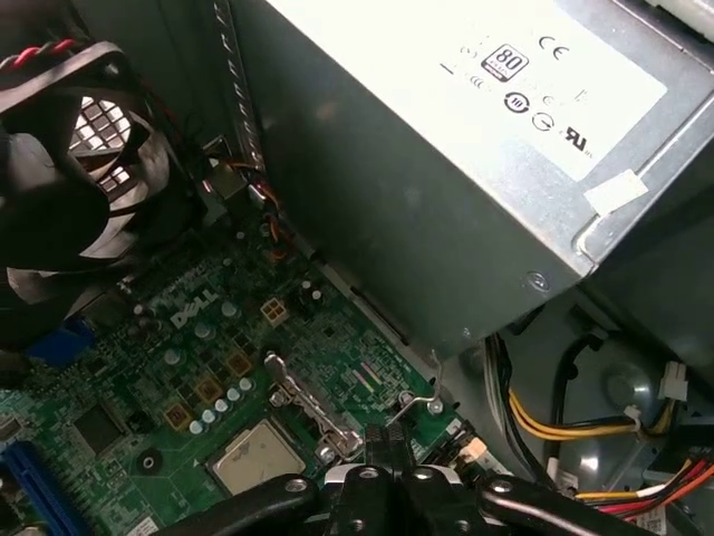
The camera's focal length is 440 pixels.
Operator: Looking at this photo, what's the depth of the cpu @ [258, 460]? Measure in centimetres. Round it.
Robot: The depth is 20 cm.
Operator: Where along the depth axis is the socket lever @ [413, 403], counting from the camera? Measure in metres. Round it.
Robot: Looks like 0.22 m.
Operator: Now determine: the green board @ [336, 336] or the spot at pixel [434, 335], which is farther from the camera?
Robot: I think the green board @ [336, 336].
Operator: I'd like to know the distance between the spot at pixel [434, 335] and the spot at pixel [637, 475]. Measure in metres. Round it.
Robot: They're about 0.13 m apart.
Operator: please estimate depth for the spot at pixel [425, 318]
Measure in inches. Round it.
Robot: Close to 8 in.
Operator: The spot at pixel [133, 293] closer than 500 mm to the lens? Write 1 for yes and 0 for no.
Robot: 1
